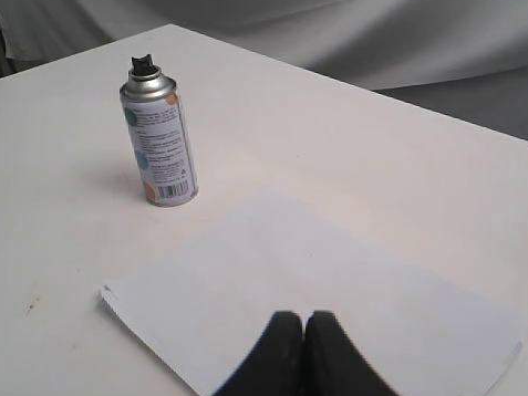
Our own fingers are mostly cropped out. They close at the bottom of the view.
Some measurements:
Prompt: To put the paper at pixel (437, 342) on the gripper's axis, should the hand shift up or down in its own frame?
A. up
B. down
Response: B

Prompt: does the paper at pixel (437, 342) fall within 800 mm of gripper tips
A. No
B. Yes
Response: B

